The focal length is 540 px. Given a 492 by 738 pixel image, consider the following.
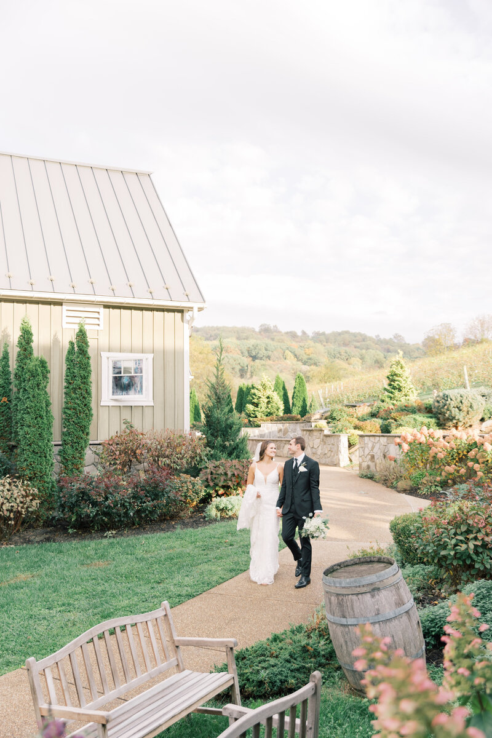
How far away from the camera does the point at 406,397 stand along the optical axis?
2081 cm

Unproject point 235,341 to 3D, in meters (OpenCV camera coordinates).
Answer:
(-1.21, -3.33, 64.00)

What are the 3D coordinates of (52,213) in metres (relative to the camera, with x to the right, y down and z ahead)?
(-4.97, -4.01, 13.84)

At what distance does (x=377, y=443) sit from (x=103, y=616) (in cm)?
1081

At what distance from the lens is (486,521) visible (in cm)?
548

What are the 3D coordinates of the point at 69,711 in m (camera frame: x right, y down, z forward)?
(-0.93, 1.80, 2.83)

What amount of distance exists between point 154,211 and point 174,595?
11633 millimetres

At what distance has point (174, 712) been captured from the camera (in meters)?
3.12

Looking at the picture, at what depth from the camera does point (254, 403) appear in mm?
28188

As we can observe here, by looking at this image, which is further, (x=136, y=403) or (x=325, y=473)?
(x=325, y=473)

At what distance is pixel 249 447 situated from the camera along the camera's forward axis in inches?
823

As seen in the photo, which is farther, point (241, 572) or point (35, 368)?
point (35, 368)

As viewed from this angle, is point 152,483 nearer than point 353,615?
No

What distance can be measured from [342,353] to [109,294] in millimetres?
56131

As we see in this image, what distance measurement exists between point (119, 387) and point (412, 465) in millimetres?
7001

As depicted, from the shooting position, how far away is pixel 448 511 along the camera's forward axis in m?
5.80

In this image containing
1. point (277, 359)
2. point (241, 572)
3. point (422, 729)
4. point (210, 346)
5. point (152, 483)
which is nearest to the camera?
point (422, 729)

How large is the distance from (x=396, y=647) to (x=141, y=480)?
24.8 ft

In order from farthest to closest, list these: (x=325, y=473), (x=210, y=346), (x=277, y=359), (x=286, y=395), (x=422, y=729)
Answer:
1. (x=277, y=359)
2. (x=210, y=346)
3. (x=286, y=395)
4. (x=325, y=473)
5. (x=422, y=729)

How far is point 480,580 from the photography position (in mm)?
5137

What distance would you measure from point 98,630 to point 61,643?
211 centimetres

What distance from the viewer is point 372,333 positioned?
75.6 m

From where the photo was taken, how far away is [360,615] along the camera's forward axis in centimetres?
377
